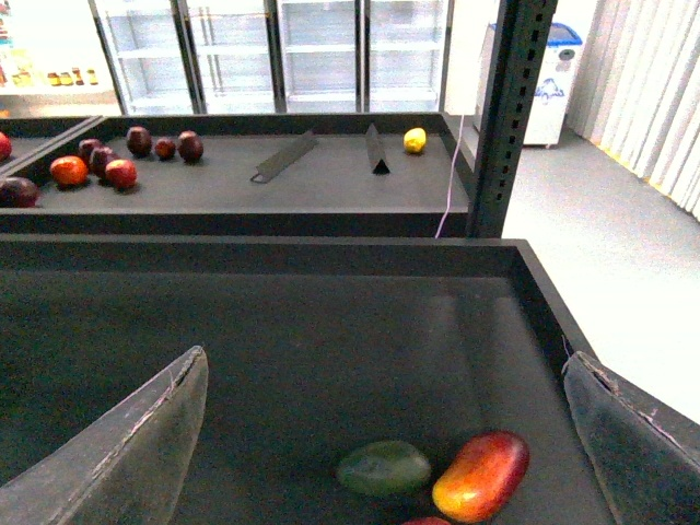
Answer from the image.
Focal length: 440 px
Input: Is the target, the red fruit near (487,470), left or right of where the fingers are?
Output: right
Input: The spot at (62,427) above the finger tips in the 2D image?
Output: no
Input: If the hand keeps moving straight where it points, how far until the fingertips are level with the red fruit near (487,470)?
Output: 0.199 metres
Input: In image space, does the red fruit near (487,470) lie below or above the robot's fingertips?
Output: below
